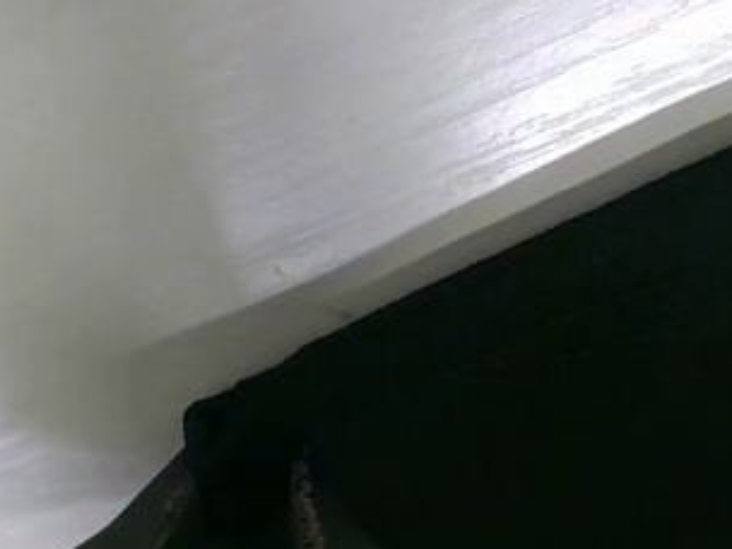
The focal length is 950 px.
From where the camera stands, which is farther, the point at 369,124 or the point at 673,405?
the point at 673,405

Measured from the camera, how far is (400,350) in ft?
0.487

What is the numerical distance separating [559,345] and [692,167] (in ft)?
0.110

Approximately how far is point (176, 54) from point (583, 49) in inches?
2.20

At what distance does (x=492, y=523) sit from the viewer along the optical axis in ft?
0.547

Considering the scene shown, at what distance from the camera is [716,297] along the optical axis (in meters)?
0.158

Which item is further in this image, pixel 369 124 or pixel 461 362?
pixel 461 362

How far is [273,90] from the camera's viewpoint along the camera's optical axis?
12.4cm

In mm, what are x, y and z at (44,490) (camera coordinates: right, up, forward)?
(-50, -33, 141)

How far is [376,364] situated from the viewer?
5.85 inches

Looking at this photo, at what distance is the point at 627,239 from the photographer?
0.495 ft

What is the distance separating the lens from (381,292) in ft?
0.471

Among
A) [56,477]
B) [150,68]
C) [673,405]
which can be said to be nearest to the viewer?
[150,68]

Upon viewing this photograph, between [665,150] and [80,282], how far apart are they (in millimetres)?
88

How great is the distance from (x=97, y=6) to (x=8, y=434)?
63 mm

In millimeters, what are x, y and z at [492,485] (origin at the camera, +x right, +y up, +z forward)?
(22, -36, 163)

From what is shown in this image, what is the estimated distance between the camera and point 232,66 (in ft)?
0.397

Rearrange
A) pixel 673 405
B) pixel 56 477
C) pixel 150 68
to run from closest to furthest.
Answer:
pixel 150 68 < pixel 56 477 < pixel 673 405

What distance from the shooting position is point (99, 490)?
144 mm

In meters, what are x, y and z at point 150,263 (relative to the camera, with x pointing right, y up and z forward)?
(-0.030, 0.001, 0.130)

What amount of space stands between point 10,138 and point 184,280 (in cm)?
3.0

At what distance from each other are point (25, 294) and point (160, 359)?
22 mm
